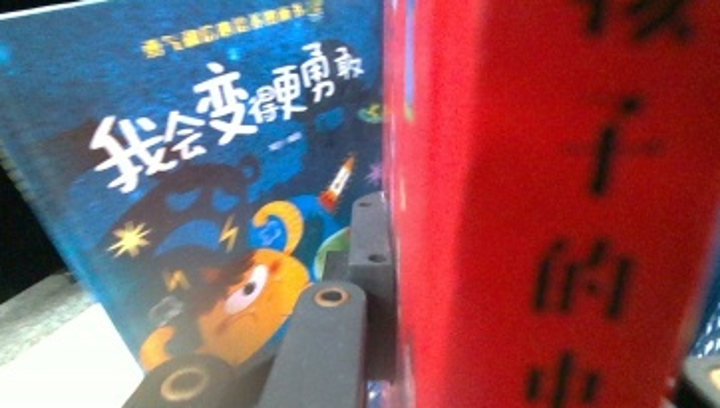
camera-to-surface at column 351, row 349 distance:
6.8 cm
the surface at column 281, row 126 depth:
25.5 cm
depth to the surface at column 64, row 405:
36.0 cm
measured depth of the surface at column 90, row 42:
17.3 cm
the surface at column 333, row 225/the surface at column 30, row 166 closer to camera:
The surface at column 30, row 166
